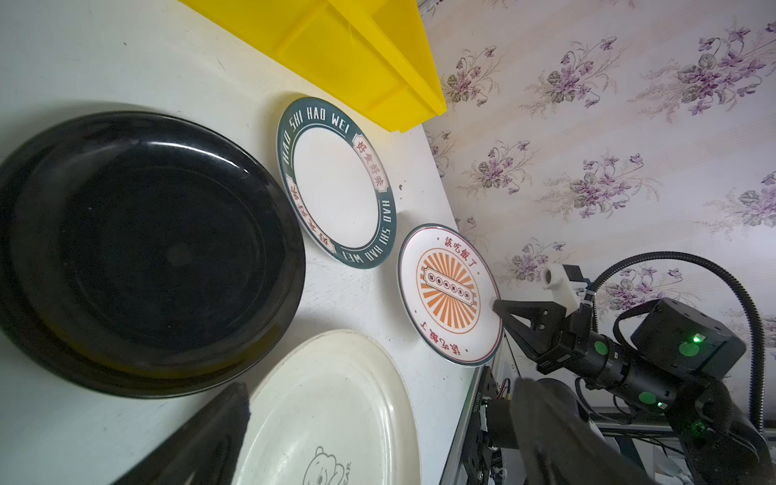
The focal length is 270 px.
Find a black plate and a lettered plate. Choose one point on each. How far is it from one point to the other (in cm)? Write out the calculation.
Black plate: at (152, 249), depth ≈ 14.9 cm
Lettered plate: at (332, 172), depth ≈ 30.0 cm
Gap in the image plane ≈ 10.2 cm
Depth gap = 30.0 - 14.9 = 15.1 cm
Straight-line distance = sqrt(gap in the image plane^2 + depth gap^2) = sqrt(10.2^2 + 15.1^2) = 18.2 cm
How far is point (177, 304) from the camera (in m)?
0.152
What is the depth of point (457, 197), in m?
0.716
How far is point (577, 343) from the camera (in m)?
0.311
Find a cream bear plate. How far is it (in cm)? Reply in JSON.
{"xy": [332, 431], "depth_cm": 21.5}
